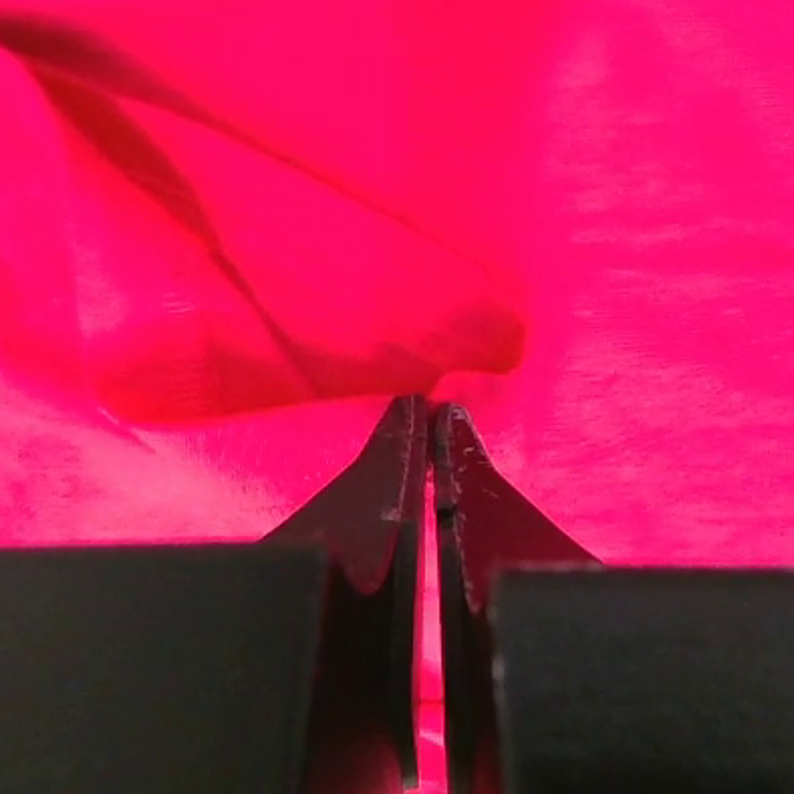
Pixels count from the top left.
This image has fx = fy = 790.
Input: How far must I push the gripper forward so the fingertips line up with the crimson cloth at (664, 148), in millimeters? Answer in JSON.
Output: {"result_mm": 33}
Input: Which direction, left or right, aligns the end effector with the crimson cloth? Answer in JSON.
Output: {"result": "right"}
